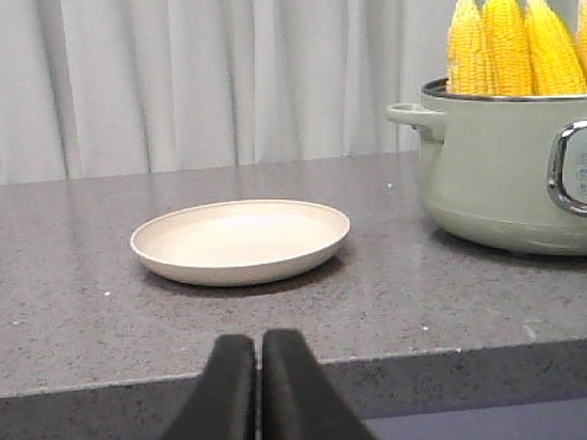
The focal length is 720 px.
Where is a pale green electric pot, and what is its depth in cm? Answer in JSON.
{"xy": [580, 172], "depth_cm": 52.8}
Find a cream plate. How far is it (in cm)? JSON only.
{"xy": [257, 241], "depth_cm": 67.0}
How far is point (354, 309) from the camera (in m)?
0.521
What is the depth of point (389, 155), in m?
1.041
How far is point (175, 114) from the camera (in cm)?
103.6
